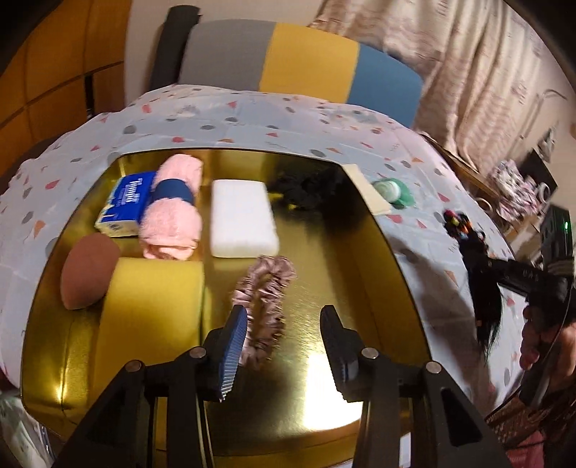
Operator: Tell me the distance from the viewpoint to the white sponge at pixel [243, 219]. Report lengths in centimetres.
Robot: 19.5 centimetres
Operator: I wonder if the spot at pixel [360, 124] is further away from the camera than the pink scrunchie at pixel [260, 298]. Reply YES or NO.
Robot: YES
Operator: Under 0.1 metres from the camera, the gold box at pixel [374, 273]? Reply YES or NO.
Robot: NO
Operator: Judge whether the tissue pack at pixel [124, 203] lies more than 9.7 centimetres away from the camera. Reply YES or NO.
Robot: YES
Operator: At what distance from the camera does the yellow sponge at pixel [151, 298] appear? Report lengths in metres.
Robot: 0.123 metres
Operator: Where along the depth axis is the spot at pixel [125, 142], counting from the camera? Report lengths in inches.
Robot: 11.9 inches
